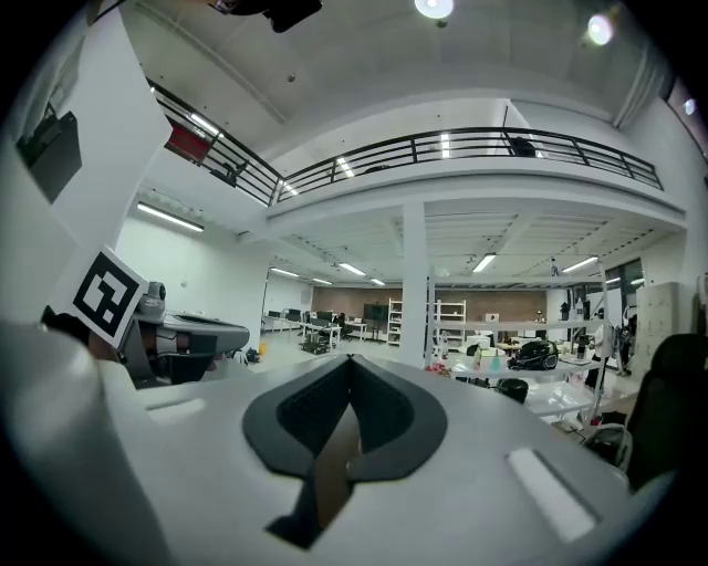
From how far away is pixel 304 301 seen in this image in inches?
252.57

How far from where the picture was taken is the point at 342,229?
2800 millimetres

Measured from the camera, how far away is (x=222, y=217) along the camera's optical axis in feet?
7.206

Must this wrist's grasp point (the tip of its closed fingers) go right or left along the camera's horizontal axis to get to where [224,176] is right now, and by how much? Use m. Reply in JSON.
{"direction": "left", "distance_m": 2.087}

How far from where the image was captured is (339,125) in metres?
2.614

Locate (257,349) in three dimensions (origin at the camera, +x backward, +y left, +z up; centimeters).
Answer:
(-368.0, 240.1, -180.6)

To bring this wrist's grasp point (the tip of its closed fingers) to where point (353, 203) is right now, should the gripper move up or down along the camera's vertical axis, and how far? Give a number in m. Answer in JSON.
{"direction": "up", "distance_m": 0.908}

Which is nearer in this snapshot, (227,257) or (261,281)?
(227,257)

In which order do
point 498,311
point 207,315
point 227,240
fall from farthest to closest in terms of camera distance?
1. point 498,311
2. point 227,240
3. point 207,315

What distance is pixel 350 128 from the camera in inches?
151.99

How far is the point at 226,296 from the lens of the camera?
3.069 metres

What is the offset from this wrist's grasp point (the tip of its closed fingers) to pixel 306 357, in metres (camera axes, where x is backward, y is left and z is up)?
(-3.947, 1.188, -2.032)

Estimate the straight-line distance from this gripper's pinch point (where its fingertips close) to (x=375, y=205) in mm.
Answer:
1805

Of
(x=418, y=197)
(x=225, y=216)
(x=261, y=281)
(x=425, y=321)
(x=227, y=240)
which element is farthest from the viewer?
(x=261, y=281)

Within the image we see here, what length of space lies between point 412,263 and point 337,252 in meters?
2.835

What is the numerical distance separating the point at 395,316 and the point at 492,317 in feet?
11.438

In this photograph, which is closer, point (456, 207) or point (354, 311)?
point (456, 207)

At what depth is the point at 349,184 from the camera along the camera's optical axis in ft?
5.866

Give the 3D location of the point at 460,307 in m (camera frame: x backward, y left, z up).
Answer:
(-5.166, -3.770, -1.029)

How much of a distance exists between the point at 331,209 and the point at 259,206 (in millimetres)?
1386

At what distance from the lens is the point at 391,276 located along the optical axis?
584.2cm

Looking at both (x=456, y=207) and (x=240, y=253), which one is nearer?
(x=456, y=207)

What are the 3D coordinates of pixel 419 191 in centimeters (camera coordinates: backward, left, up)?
(-148.7, -67.2, 86.6)

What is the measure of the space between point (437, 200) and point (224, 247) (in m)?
3.881

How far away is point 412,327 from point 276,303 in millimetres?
5605

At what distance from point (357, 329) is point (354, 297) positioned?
131.9cm

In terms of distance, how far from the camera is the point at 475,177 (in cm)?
125.1
